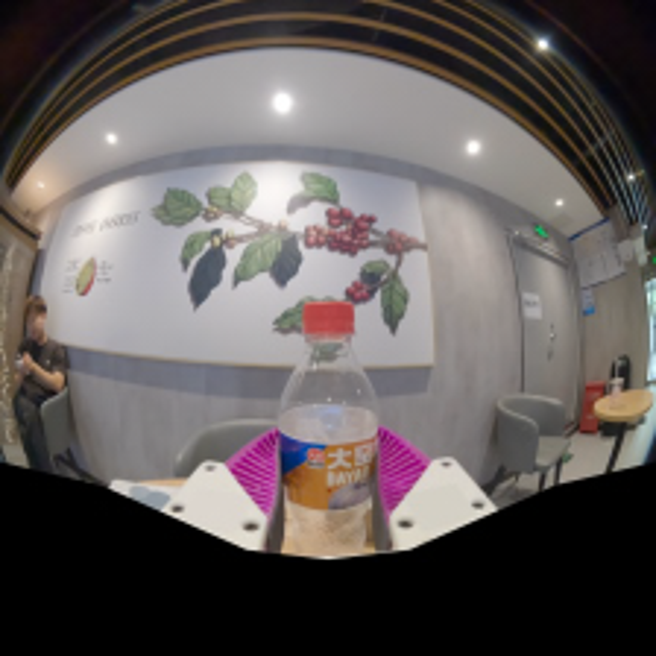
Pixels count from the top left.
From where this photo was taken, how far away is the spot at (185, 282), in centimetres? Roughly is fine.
118 cm

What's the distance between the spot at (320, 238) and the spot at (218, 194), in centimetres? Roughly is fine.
68 cm

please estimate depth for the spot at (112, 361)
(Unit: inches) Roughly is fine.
43 in

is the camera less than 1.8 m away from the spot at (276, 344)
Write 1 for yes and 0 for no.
1

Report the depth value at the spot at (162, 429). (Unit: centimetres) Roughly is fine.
110 cm

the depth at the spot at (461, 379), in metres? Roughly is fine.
1.41 m

